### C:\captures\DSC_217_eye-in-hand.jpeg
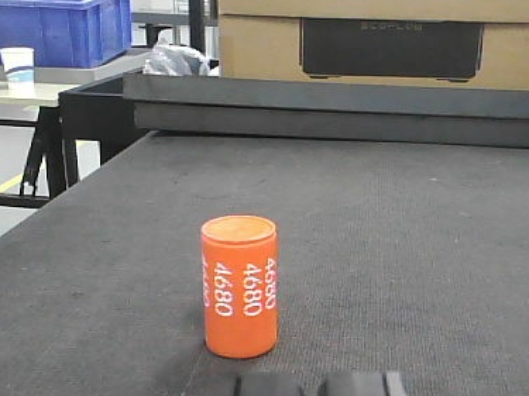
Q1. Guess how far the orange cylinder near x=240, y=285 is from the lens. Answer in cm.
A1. Around 41.6 cm.

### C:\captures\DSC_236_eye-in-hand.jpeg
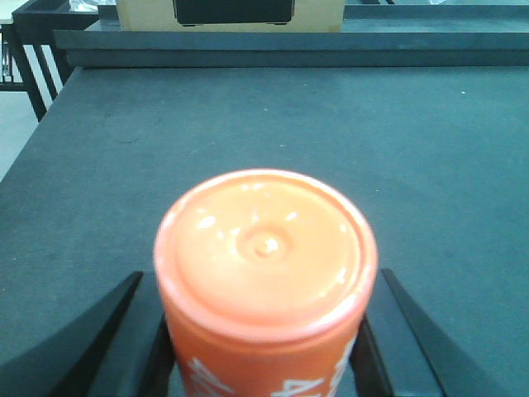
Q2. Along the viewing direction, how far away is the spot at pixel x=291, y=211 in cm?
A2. Around 10.0 cm.

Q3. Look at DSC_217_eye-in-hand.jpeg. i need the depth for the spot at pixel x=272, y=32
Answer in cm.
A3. Approximately 95.7 cm.

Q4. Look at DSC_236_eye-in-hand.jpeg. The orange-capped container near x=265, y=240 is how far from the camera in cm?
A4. I'd estimate 9.3 cm.

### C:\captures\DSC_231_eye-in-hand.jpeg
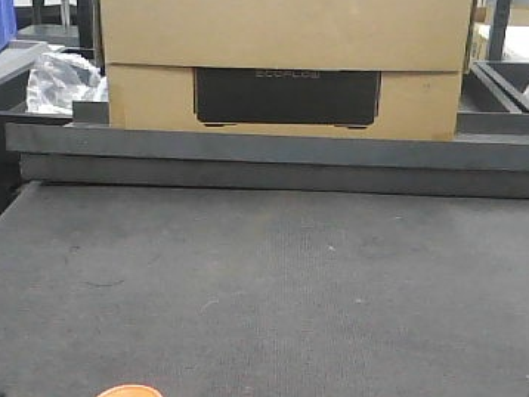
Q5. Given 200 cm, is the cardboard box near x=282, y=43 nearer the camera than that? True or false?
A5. true

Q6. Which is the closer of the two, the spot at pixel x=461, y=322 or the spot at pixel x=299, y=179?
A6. The spot at pixel x=461, y=322 is closer to the camera.

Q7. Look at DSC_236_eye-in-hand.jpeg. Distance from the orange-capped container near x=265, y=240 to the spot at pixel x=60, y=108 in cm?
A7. I'd say 78.3 cm.

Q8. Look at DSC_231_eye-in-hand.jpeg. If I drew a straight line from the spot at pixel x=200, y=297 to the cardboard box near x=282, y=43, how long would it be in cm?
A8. Roughly 36.9 cm.

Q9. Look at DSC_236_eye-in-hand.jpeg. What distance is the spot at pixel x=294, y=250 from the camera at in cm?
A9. Looks like 9.2 cm.

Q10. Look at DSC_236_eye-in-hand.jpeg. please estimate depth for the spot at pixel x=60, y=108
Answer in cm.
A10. Close to 76.9 cm.

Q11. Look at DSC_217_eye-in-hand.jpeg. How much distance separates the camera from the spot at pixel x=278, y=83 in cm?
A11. About 94.9 cm from the camera.

